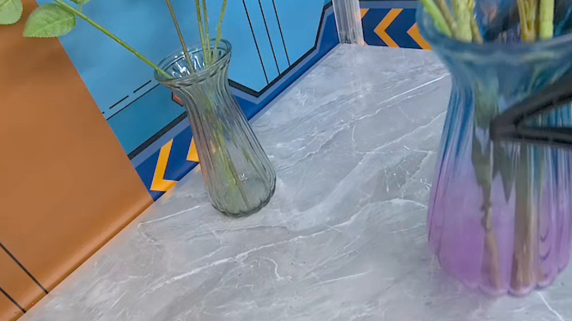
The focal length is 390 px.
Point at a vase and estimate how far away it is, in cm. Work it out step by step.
Position in the image: (238, 172)
Endpoints: (190, 50), (247, 214)
Size in the image = √((247 - 190)² + (214 - 50)²) = 174 px
Physical size ≈ 22.4 cm
Depth = focal length · physical size / size in the image = 390 · 22.4 / 174 = 50.2 cm
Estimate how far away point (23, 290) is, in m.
0.567
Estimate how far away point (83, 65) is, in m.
0.558
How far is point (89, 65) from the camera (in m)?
0.565
